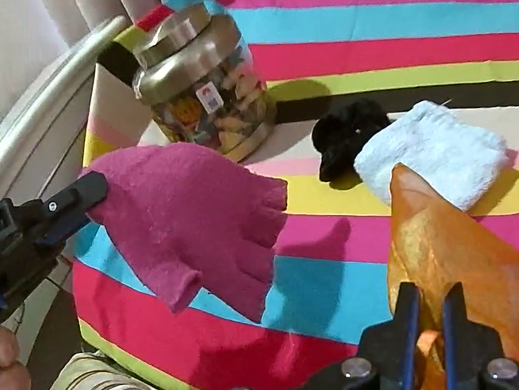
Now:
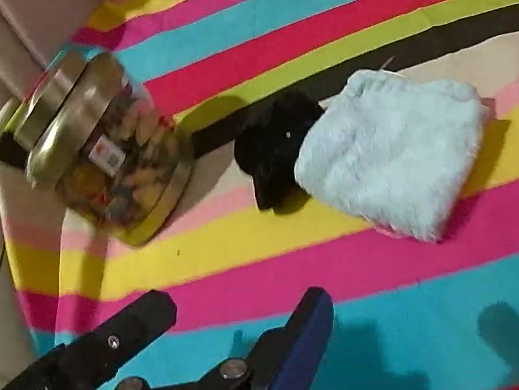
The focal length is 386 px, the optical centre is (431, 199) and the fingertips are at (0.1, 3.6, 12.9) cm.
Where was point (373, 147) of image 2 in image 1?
[417, 161]
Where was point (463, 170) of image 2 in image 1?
[473, 197]
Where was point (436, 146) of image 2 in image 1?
[461, 174]
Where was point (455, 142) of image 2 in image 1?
[474, 176]
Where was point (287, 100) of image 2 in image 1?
[365, 106]
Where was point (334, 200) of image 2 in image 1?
[377, 190]
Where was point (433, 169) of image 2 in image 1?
[453, 190]
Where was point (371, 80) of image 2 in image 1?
[431, 111]
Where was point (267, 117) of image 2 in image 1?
[346, 114]
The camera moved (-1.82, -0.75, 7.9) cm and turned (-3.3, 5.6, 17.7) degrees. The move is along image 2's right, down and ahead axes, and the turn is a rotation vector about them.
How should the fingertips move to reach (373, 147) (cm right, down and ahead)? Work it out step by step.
Same point in image 1: (417, 161)
Lens distortion: small
Without the rotation = (417, 161) rotated by (3.3, -5.6, -17.7) degrees = (365, 150)
Disparity in x = 365 - 373 = -8 px, too small to triangulate
Estimated depth ~ 22.7 cm
Right of the camera = (x - centre x) * depth / focal length = (373 - 431) * 22.7 / 386 = -3.4 cm
Down from the camera = (y - centre y) * depth / focal length = (147 - 199) * 22.7 / 386 = -3.1 cm
From the fingertips = (right, down, depth) - fingertips = (-3.4, -3.1, 22.7) - (0.1, 3.6, 12.9) = (-3.5, -6.7, 9.8) cm
Would the fingertips close on that exact spot? no
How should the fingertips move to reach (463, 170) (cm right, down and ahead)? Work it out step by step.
Same point in image 1: (473, 197)
Lens distortion: small
Without the rotation = (473, 197) rotated by (3.3, -5.6, -17.7) degrees = (430, 168)
Disparity in x = 430 - 463 = -33 px
Pixels from centre = 430 - 431 = -1 px
Depth = (focal length * move right - pixels from centre * move ahead) / disparity = (386 * (-1.82) - (-1) * 7.9) / (-33) = (-702.52 - (-7.9)) / (-33) = -694.62 / (-33) = 21.0 cm
Right of the camera = (x - centre x) * depth / focal length = (463 - 431) * 21.0 / 386 = 1.7 cm
Down from the camera = (y - centre y) * depth / focal length = (170 - 199) * 21.0 / 386 = -1.6 cm
From the fingertips = (right, down, depth) - fingertips = (1.7, -1.6, 21.0) - (0.1, 3.6, 12.9) = (1.6, -5.2, 8.1) cm
Would the fingertips close on that exact spot? no
